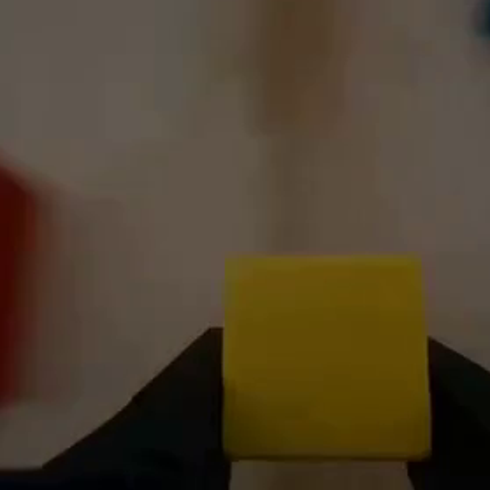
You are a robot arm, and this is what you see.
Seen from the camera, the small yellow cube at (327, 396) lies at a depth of 78 mm.
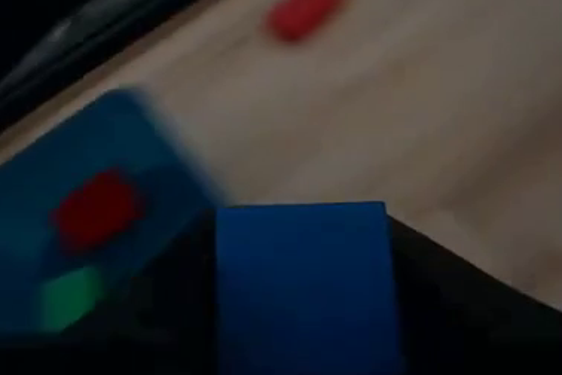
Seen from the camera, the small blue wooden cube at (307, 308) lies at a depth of 74 mm.
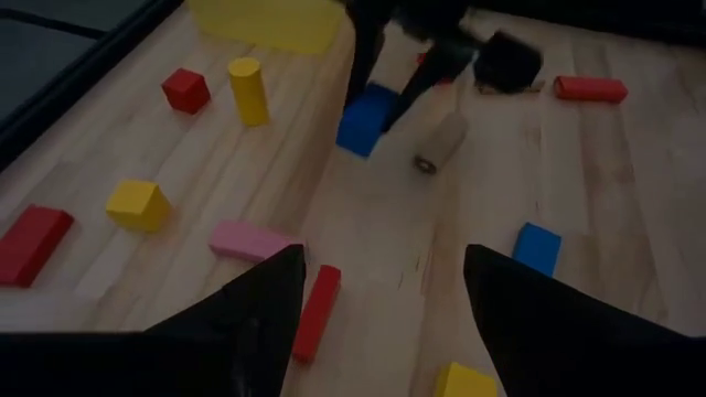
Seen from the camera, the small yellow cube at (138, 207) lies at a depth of 270 mm.
